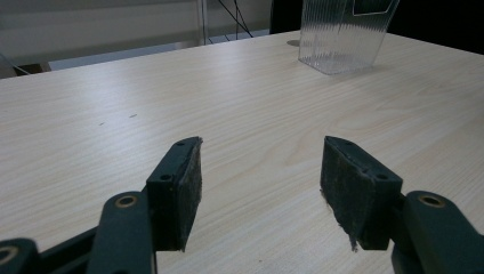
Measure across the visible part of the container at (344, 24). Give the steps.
Physical span ≈ 12.1 cm
Opposite edges: (300, 37), (382, 37)
Span in pixels = 382 - 300 = 82 px
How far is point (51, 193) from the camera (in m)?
0.18
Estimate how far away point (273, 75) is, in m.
0.37
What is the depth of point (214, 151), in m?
0.23
